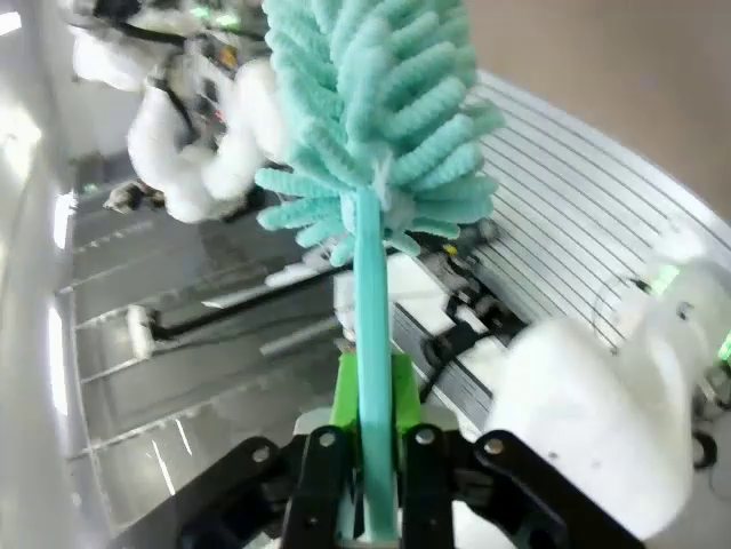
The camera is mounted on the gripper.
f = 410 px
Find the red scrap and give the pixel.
Red scrap not found.

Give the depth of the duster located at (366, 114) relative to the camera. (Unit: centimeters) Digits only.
13.1

